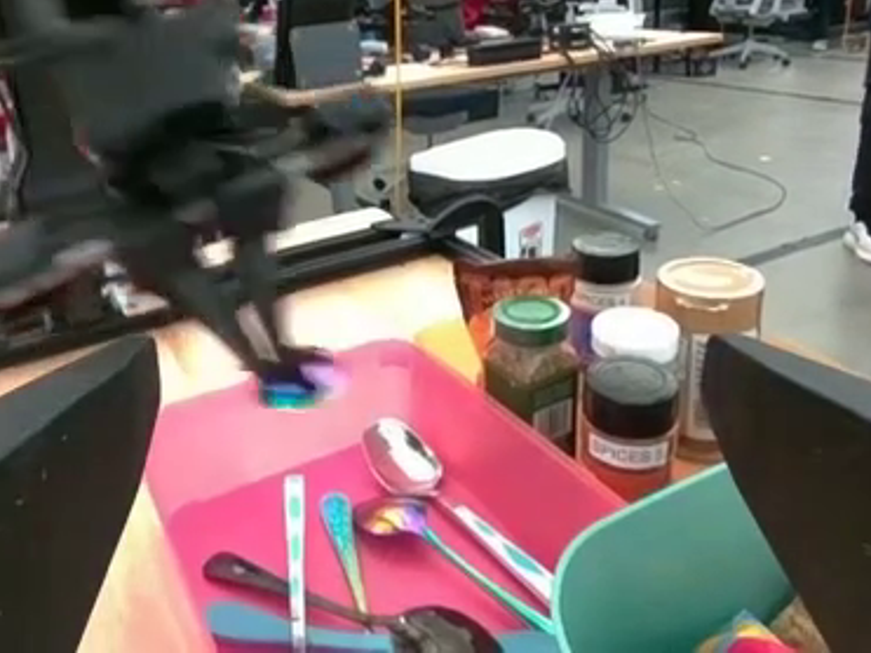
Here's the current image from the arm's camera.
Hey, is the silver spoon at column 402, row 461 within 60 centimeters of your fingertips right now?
yes
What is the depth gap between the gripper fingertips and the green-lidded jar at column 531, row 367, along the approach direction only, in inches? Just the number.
10.9
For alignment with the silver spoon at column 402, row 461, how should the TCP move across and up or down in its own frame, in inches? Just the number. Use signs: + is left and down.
[-0.7, 9.2]
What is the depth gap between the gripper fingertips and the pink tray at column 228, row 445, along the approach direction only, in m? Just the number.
0.299
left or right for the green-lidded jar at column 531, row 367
right
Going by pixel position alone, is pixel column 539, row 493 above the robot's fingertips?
no
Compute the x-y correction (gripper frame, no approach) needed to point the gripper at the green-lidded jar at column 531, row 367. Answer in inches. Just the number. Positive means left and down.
[-3.4, 6.4]
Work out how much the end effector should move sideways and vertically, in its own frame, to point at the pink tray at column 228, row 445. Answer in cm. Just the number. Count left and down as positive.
[9.0, 23.0]
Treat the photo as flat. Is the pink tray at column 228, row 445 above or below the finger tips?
below
